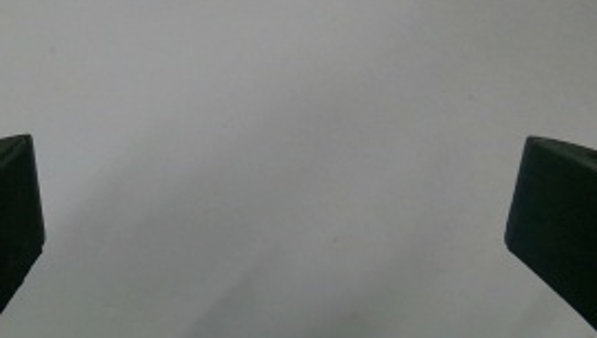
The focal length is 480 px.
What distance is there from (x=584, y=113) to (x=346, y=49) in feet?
0.27

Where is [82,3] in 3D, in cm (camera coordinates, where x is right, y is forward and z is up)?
(-9.2, 19.2, 7.1)

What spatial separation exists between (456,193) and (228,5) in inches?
4.49

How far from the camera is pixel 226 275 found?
143mm

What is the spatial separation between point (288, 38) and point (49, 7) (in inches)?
4.09

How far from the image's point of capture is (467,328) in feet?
0.46

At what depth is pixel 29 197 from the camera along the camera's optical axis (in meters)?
0.08

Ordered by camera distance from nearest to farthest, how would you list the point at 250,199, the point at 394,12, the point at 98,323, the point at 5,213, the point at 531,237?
the point at 5,213 → the point at 531,237 → the point at 98,323 → the point at 250,199 → the point at 394,12

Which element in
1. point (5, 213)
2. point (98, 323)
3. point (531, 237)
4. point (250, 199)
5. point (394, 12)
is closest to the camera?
point (5, 213)

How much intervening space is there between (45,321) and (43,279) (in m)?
0.01

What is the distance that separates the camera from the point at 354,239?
150mm

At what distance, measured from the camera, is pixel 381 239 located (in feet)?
0.49

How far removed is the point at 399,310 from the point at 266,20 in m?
0.12

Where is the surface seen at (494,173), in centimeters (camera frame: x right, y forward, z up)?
(6.1, 16.2, -0.1)

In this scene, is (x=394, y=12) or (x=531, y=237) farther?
(x=394, y=12)

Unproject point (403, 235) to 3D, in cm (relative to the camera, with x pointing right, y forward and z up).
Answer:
(3.1, 15.2, -2.0)

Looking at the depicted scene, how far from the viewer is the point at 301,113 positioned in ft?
0.56

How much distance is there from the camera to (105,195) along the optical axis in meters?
0.15

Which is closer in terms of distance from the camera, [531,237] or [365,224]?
[531,237]

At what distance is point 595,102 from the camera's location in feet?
0.58

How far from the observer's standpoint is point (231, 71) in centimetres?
17.8

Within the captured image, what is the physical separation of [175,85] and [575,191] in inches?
5.21

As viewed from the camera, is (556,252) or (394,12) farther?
(394,12)
